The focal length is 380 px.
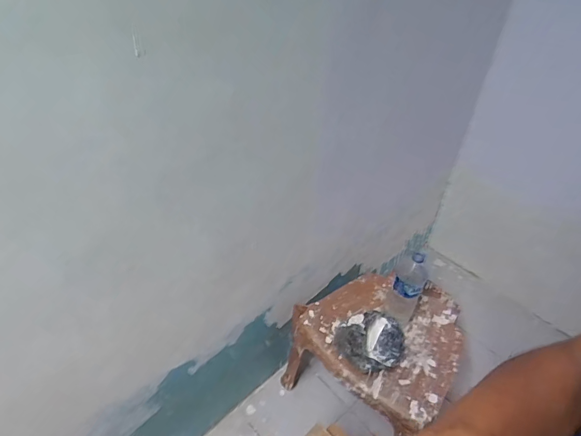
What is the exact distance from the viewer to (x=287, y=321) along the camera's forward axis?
1.260 meters

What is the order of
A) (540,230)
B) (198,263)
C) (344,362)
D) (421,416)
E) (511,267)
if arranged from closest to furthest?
(198,263) < (421,416) < (344,362) < (540,230) < (511,267)

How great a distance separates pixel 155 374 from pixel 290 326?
0.490m

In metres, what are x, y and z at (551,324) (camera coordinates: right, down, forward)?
(1.118, 0.456, 1.621)

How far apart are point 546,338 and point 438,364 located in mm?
868

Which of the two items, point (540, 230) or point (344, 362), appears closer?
point (344, 362)

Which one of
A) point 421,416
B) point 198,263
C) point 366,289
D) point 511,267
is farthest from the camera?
point 511,267

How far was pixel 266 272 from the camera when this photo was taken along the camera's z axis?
1.097m

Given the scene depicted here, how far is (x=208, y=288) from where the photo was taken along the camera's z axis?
3.108ft

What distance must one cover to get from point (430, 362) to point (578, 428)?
0.854m

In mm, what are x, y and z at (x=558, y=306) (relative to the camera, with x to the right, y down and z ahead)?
(1140, 375, 1605)

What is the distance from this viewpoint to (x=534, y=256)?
1.571 metres

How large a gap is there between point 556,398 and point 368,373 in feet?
2.564

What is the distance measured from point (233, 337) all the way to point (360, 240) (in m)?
0.585

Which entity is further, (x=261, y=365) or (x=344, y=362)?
(x=261, y=365)

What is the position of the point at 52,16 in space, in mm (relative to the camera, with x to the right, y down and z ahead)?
(-307, -259, 487)

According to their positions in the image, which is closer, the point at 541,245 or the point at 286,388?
the point at 286,388

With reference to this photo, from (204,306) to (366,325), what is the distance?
1.539 feet

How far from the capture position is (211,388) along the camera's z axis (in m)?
1.189

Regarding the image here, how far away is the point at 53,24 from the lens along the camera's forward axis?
49.2 centimetres

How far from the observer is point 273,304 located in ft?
3.818

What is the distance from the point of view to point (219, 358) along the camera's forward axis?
1106 mm

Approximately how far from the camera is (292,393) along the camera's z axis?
1.385 m
